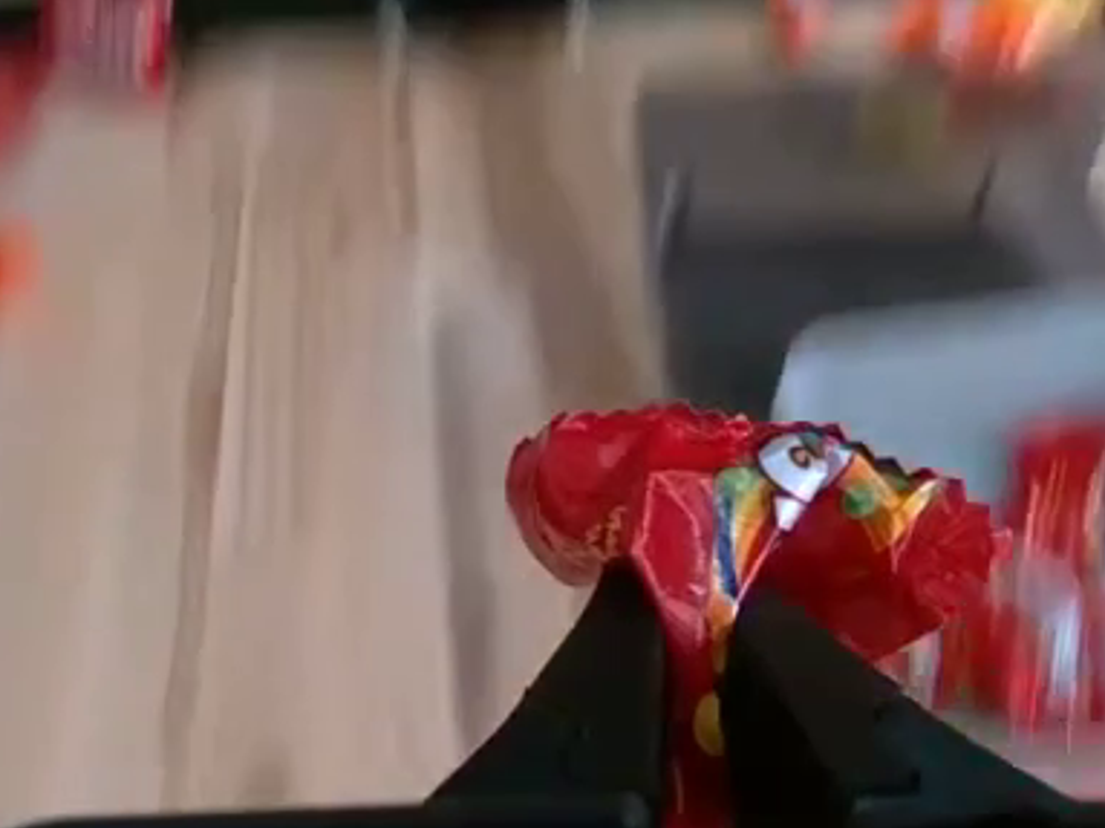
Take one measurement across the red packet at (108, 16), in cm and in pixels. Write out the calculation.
Actual span ~ 7.0 cm
Opposite edges: (45, 11), (172, 22)
Span in pixels = sqrt((172 - 45)**2 + (22 - 11)**2) = 127 px
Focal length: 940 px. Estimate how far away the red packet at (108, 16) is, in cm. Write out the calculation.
Distance from the camera = focal length * actual span / span in pixels = 940 * 7.0 / 127 = 51.8 cm
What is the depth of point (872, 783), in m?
0.061
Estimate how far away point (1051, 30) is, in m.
0.526
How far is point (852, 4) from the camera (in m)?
0.568
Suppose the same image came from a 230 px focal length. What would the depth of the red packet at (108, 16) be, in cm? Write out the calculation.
Distance from the camera = focal length * actual span / span in pixels = 230 * 7.0 / 127 = 12.7 cm
